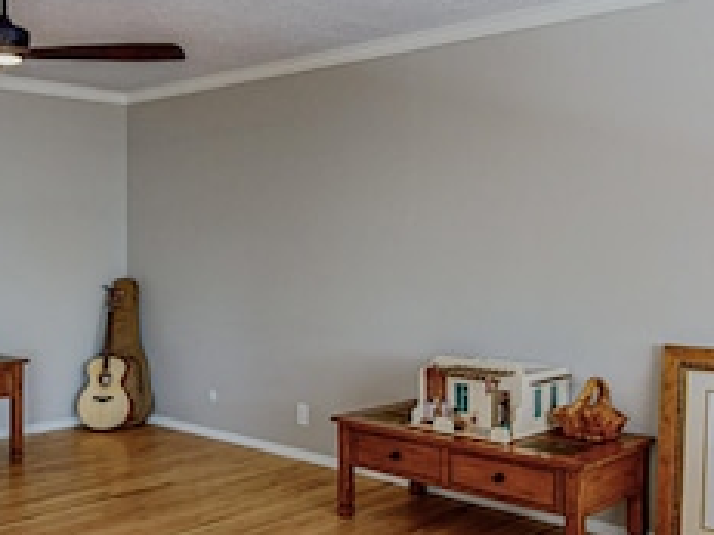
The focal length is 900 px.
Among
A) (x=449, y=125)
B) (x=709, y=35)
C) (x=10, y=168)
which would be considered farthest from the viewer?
(x=10, y=168)

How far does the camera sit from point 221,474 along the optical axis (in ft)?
16.9

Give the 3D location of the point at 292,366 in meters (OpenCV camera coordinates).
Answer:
(-0.42, 0.61, 5.60)

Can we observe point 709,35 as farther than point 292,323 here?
No

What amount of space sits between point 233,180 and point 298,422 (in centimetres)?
163

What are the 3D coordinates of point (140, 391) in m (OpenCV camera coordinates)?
(-1.56, 0.88, 6.36)

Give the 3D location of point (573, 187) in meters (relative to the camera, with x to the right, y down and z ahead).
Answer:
(1.00, -0.38, 4.33)

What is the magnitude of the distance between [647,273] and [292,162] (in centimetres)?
232

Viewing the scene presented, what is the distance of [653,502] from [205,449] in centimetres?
281

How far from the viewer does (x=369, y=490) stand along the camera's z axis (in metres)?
4.97

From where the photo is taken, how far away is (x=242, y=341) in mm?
5877

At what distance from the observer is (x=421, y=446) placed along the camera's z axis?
4.19 m

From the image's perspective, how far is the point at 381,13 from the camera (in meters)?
4.42

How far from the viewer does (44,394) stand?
6.25 m

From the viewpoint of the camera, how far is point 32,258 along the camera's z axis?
6139 millimetres

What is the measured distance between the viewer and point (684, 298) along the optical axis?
401cm

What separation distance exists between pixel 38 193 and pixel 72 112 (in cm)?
64

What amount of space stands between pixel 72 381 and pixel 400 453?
310 centimetres

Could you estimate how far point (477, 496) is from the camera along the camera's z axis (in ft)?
14.3

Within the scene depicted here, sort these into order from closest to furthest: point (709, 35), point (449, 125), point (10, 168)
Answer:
1. point (709, 35)
2. point (449, 125)
3. point (10, 168)

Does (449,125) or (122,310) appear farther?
(122,310)

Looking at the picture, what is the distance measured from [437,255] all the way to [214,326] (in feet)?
6.19
